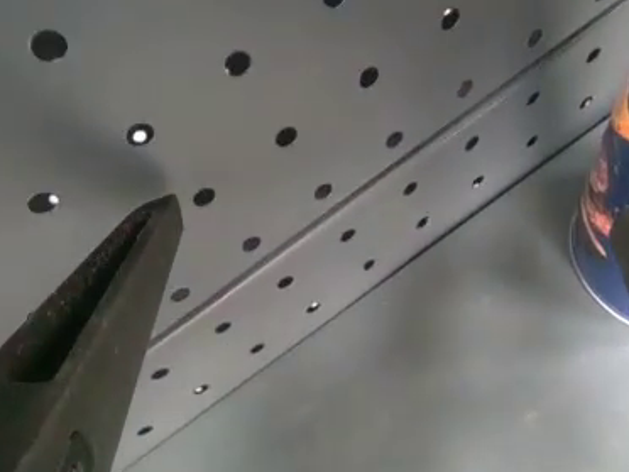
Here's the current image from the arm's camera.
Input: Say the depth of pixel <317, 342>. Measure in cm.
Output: 20.6 centimeters or so.
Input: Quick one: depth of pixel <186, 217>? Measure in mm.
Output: It's roughly 139 millimeters from the lens.
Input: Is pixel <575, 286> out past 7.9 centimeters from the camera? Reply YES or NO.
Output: YES.
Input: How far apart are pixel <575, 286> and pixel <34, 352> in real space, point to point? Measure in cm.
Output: Estimated: 16.6 centimeters.
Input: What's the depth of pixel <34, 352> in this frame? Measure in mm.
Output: Estimated at 85 millimeters.
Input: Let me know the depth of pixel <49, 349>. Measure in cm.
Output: Depth: 8.7 centimeters.
